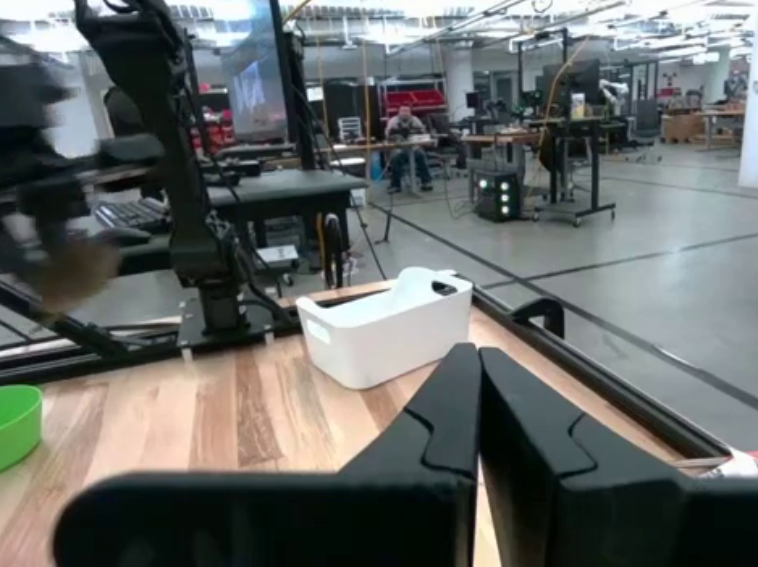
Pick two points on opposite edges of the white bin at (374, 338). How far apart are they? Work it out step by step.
Physical span ≈ 20.3 cm
Edge pixels: (309, 349), (470, 305)
Span in the image = √((470 - 309)² + (349 - 305)²) = 167 px
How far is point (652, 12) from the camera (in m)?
5.433
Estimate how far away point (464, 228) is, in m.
5.014
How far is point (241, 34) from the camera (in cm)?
123.4
